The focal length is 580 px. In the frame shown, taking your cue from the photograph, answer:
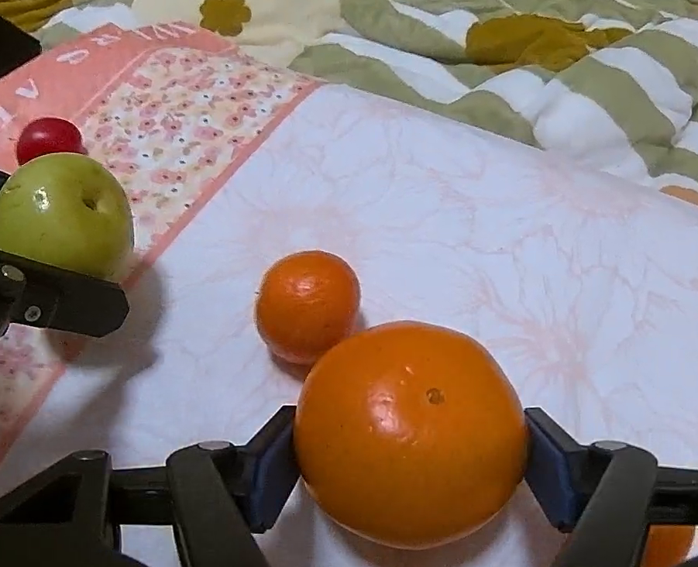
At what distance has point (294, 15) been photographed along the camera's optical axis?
65.7 centimetres

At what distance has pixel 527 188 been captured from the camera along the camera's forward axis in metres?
0.245

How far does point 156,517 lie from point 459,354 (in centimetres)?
7.0

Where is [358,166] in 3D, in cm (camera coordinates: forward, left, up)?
(25.6, -0.4, 5.2)

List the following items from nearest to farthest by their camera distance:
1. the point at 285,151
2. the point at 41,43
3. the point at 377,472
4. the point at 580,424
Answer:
the point at 377,472 < the point at 580,424 < the point at 285,151 < the point at 41,43

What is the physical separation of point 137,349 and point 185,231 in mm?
57

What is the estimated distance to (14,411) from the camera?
190 mm

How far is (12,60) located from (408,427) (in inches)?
32.99

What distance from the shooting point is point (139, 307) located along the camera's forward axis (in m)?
0.215

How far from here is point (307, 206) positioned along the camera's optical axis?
0.243 m

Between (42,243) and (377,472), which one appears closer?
(377,472)

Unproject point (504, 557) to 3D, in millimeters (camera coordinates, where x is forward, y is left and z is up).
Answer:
(157, -45, -83)

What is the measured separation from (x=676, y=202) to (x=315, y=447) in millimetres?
222

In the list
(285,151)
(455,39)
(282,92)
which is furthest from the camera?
(455,39)

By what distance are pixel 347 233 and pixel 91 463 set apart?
6.36 inches

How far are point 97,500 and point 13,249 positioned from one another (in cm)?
11.7

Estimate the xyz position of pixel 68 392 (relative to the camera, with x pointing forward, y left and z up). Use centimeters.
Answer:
(19.5, 10.5, -4.0)

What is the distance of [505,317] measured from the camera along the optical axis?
20.7cm

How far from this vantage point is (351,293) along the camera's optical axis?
18.2 cm

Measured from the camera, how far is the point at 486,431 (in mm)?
111

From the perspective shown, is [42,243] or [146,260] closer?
[42,243]

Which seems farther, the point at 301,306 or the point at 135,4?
the point at 135,4

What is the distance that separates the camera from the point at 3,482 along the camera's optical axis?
0.569 ft
